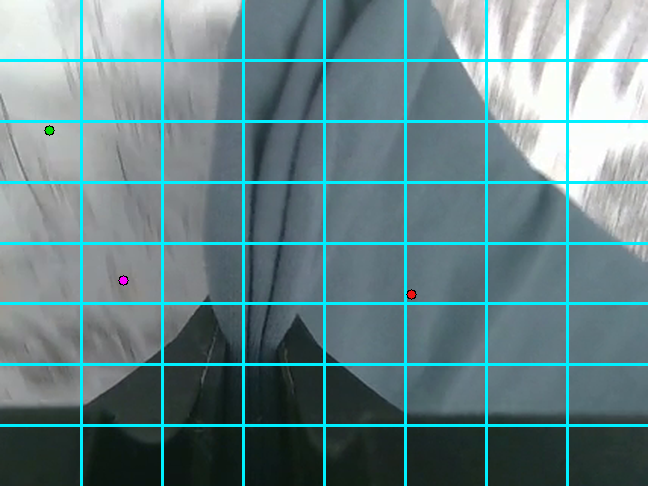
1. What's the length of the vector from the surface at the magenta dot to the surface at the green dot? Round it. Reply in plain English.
The distance separating the surface at the magenta dot and the surface at the green dot is roughly 2 inches.
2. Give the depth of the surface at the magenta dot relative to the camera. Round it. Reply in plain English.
Seen from the camera, the surface at the magenta dot lies at a depth of 7 inches.
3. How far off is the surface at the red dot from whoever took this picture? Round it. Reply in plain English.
The camera sees the surface at the red dot at a depth of 8 inches.
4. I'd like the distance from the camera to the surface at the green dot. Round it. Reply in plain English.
The distance between the lens and the surface at the green dot is 7 inches.
